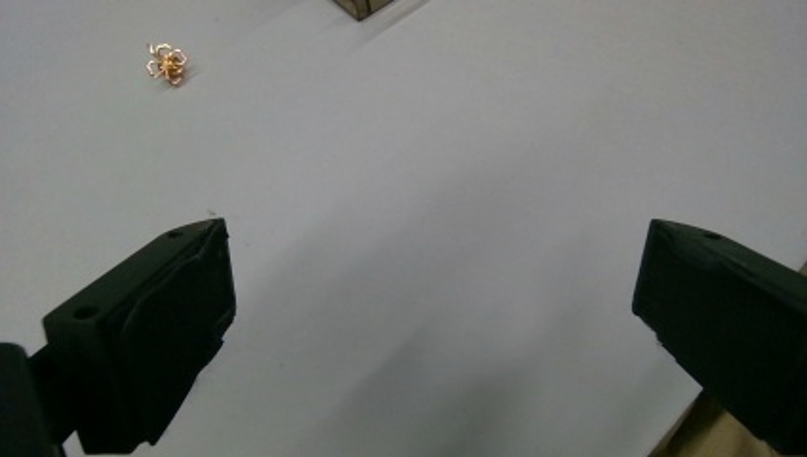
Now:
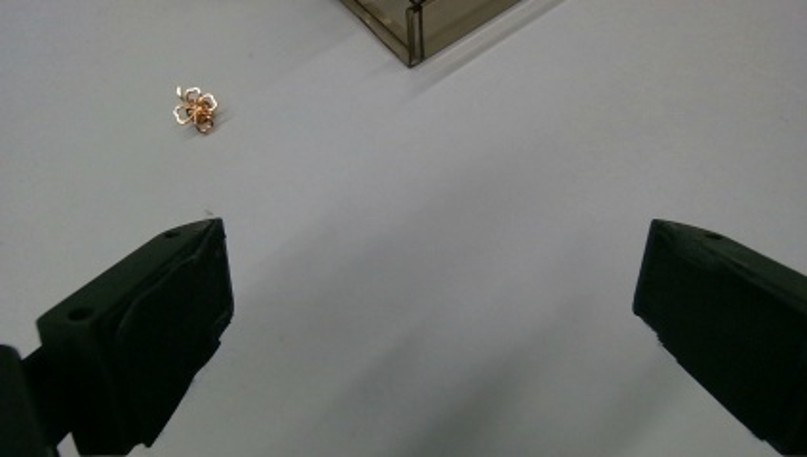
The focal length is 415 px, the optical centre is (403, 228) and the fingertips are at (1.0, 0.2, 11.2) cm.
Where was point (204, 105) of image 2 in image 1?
[174, 60]
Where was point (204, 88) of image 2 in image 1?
[173, 44]
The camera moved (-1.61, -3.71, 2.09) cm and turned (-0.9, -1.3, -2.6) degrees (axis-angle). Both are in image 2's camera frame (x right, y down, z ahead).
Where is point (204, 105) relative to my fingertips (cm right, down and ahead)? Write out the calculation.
Same point in image 1: (174, 60)
Lens distortion: small
With the camera's turn undone = (174, 60) rotated by (0.9, 1.3, 2.6) degrees = (193, 44)
Parallax in y = 44 - 105 = -61 px
Pixels from centre = 44 - 228 = -184 px
Depth = (focal length × move down - pixels from centre × move ahead) / parallax = (415 × (-3.71) - (-184) × 2.09) / (-61) = (-1539.65 - (-384.56)) / (-61) = -1155.09 / (-61) = 18.9 cm
Right of the camera = (x - centre x) × depth / focal length = (204 - 403) × 18.9 / 415 = -9.1 cm
Down from the camera = (y - centre y) × depth / focal length = (105 - 228) × 18.9 / 415 = -5.6 cm
From the fingertips = (right, down, depth) - fingertips = (-9.1, -5.6, 18.9) - (1.0, 0.2, 11.2) = (-10.1, -5.8, 7.7) cm
Would closing now pinch that exact spot? no
